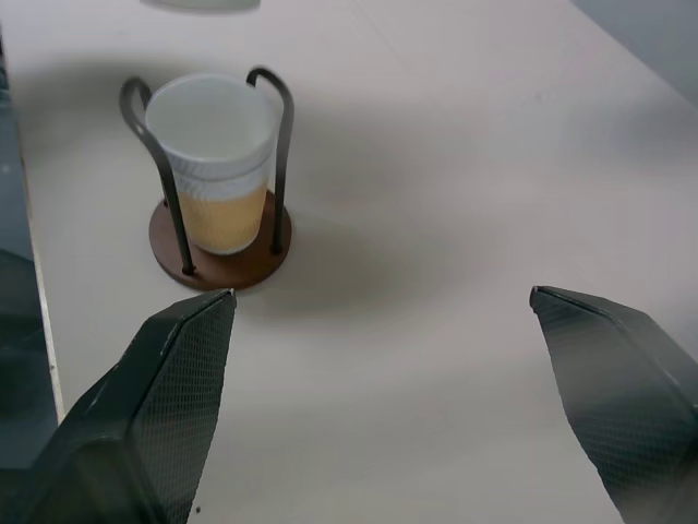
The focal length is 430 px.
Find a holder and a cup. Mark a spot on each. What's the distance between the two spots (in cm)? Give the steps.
Holder: pixel (192, 266), depth ~ 29.4 cm
Cup: pixel (214, 126), depth ~ 22.3 cm
Gap across the image ~ 8.2 cm
Depth gap = 29.4 - 22.3 = 7.1 cm
Total distance = sqrt(gap across the image**2 + depth gap**2) = sqrt(8.2**2 + 7.1**2) = 10.8 cm
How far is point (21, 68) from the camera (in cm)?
38.6
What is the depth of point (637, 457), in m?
0.067
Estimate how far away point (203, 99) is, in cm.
22.7
